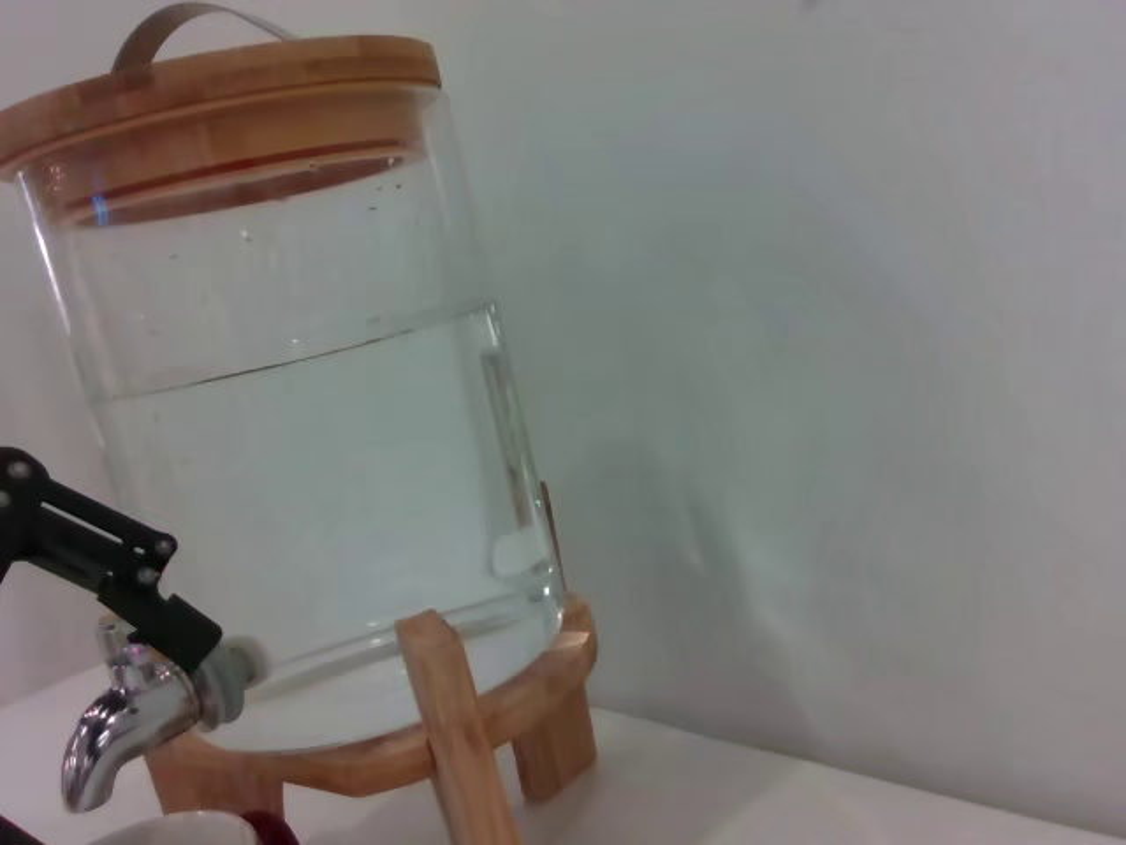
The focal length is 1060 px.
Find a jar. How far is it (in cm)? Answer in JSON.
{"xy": [252, 210], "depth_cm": 32.8}
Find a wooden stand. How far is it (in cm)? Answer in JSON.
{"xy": [537, 712], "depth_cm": 36.9}
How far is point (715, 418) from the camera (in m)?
0.47
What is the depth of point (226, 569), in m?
0.35
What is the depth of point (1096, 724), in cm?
38.9
